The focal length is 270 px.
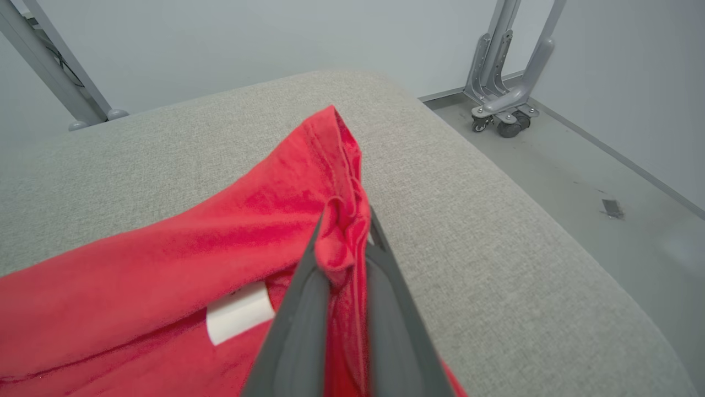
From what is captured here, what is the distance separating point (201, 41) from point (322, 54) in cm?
25.6

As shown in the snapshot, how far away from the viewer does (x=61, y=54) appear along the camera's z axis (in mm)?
458

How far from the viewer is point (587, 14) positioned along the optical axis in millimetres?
533

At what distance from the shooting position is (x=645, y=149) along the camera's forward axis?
50.5 centimetres

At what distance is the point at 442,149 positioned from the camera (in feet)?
0.844

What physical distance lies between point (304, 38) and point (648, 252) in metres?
0.820

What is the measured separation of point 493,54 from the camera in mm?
772

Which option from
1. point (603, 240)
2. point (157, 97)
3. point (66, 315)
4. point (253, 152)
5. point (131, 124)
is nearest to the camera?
point (66, 315)

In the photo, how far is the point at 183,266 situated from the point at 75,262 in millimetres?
63

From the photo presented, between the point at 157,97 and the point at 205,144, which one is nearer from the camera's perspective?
the point at 205,144

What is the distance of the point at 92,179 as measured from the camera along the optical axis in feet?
0.759

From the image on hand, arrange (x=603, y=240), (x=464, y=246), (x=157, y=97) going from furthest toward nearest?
(x=157, y=97), (x=603, y=240), (x=464, y=246)

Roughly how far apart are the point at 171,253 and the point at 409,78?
0.777 metres

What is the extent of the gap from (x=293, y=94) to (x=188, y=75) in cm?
38.9

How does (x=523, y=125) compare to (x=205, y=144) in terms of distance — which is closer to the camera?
(x=205, y=144)

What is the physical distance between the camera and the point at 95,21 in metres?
0.446

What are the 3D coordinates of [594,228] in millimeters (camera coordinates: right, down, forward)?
(481, 68, 518)

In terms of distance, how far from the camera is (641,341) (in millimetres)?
142

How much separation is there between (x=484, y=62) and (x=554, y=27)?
0.666 feet

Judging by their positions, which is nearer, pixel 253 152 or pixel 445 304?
pixel 445 304

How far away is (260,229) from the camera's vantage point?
14.3 cm

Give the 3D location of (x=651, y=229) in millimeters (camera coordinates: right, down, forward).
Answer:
(607, 71, 513)

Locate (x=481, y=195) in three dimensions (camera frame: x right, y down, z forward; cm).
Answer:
(10.5, 0.1, 21.8)
